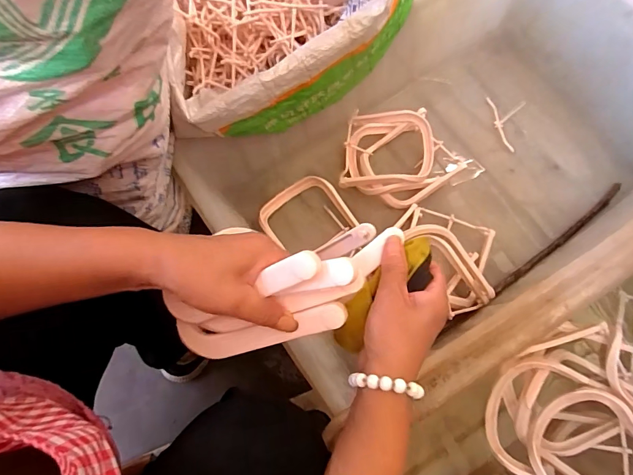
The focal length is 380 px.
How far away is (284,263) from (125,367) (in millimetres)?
653

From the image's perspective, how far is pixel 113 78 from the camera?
0.302m

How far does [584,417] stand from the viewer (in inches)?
22.50

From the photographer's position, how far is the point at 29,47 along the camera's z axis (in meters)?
0.234

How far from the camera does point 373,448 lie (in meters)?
0.273

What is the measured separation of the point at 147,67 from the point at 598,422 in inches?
29.72

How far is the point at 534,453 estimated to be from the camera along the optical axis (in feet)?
1.748

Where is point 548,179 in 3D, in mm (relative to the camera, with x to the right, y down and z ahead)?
(515, -126, 817)

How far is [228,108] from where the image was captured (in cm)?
56.4

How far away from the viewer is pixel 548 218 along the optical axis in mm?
803

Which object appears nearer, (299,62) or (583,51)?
(299,62)

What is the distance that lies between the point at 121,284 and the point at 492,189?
0.780 meters

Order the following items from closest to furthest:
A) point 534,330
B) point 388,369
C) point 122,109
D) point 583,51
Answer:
1. point 388,369
2. point 122,109
3. point 534,330
4. point 583,51

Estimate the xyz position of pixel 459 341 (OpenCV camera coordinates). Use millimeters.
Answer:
(202, 147, 519)

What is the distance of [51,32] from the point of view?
0.227 m

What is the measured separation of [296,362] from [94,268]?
324 millimetres

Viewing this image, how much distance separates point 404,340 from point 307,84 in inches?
17.31

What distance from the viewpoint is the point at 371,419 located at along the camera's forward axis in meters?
0.283

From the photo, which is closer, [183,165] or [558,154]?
[183,165]

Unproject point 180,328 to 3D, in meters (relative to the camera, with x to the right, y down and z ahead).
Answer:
(-0.127, 0.086, 0.369)

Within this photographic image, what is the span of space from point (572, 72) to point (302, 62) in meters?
0.684

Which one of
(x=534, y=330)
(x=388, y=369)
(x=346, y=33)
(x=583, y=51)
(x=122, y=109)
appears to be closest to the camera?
(x=388, y=369)
